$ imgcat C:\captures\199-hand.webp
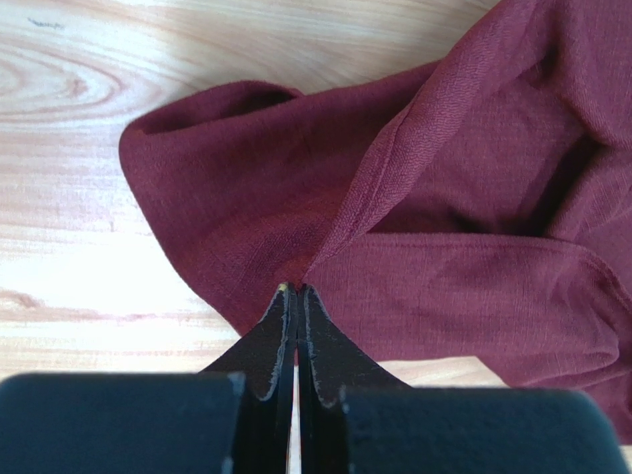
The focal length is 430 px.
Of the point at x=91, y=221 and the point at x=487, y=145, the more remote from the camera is the point at x=487, y=145.
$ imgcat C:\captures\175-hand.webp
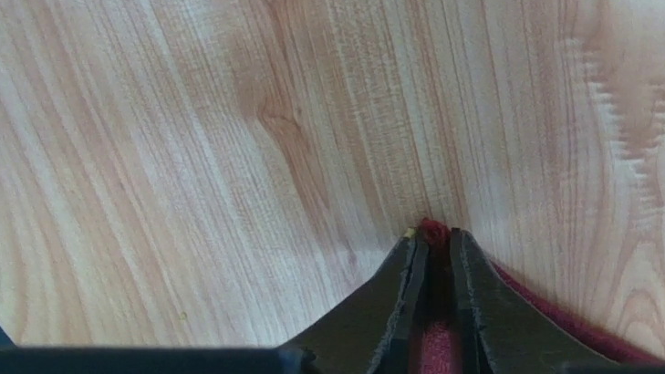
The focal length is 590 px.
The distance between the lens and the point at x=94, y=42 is 4.9 in.
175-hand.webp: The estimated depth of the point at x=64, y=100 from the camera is 5.1 in.
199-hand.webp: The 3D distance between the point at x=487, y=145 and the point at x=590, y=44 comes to 2.8 in.
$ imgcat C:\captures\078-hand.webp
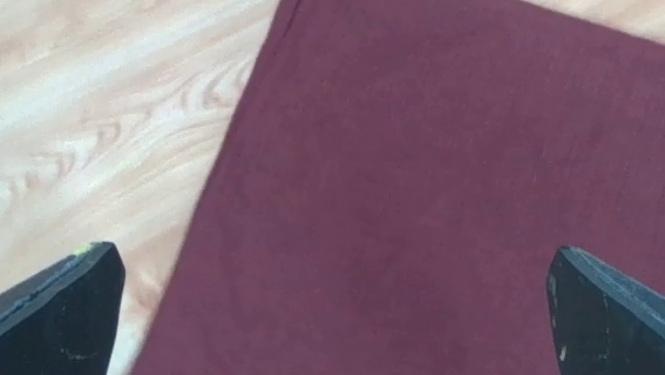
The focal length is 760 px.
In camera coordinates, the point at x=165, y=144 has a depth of 16.2 in.
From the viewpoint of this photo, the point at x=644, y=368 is 4.1 in away.
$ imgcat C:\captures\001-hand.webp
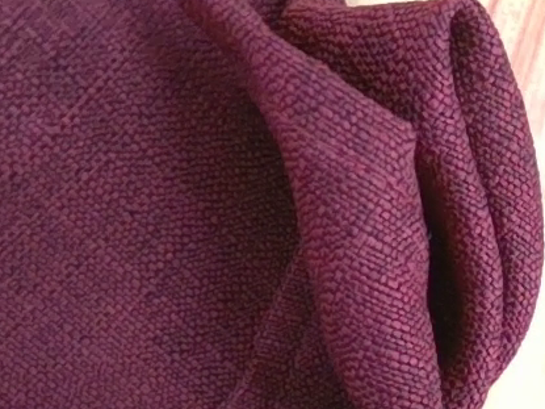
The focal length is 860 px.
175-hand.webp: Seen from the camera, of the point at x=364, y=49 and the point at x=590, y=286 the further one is the point at x=590, y=286.
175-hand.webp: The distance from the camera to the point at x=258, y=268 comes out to 6.1 in.
